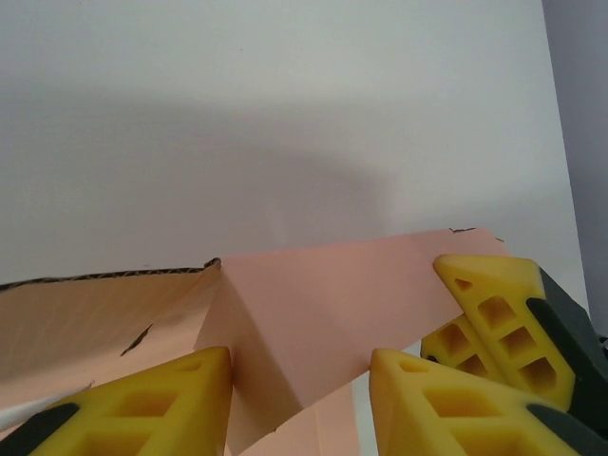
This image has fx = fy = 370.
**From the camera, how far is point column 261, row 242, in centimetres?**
25.2 cm.

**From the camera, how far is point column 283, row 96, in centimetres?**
26.8 cm.

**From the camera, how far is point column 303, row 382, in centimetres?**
8.4 cm.

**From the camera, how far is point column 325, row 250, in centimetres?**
11.8 cm.

